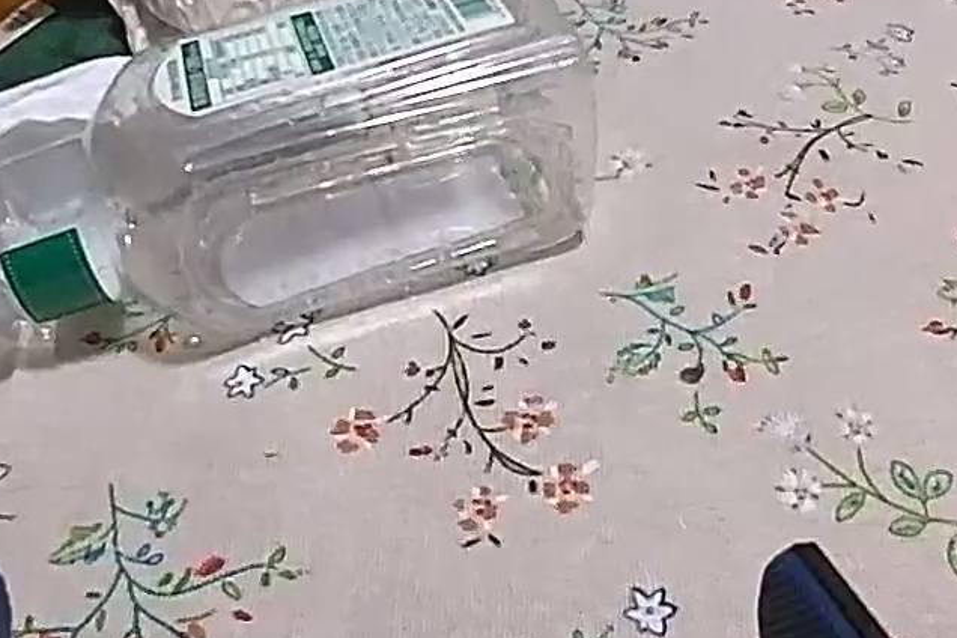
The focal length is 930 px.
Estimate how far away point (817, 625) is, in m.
0.091
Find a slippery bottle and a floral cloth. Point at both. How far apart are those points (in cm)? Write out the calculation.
Slippery bottle: pixel (388, 140), depth ≈ 19.0 cm
Floral cloth: pixel (423, 562), depth ≈ 16.6 cm
Gap in the image plane ≈ 8.1 cm
Depth gap = 19.0 − 16.6 = 2.4 cm
Distance = √(gap in the image plane² + depth gap²) = √(8.1² + 2.4²) = 8.4 cm
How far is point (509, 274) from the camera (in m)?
0.212
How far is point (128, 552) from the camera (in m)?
0.174
